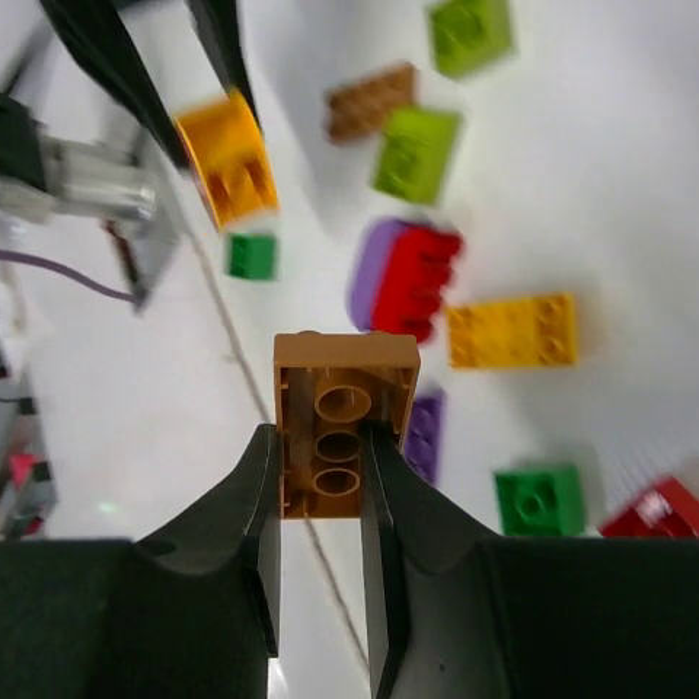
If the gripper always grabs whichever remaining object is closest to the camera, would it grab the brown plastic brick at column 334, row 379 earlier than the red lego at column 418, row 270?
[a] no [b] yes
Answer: [b] yes
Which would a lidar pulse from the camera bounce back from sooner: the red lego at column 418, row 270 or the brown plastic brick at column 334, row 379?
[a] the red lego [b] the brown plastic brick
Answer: [b] the brown plastic brick
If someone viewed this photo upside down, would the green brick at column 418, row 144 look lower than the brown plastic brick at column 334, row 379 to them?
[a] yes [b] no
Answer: [a] yes
